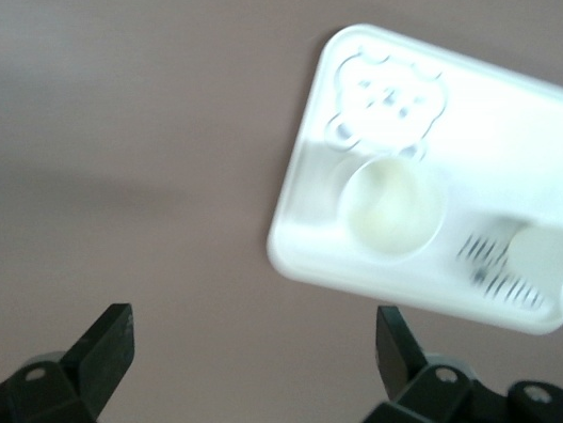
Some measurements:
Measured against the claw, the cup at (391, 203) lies right.
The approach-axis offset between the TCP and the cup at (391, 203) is 20.3 centimeters.
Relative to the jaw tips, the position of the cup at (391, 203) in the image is higher.
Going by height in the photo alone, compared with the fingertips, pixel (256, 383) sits lower.
